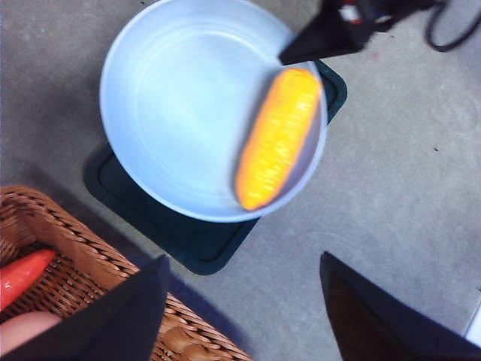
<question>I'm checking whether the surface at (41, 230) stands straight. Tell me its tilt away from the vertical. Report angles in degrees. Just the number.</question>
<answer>27</answer>
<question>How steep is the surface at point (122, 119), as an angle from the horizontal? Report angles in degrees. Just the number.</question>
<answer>54</answer>
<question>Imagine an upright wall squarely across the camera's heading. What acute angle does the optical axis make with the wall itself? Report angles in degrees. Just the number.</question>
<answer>14</answer>
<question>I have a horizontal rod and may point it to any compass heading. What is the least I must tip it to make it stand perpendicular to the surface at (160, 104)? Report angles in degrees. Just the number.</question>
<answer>78</answer>
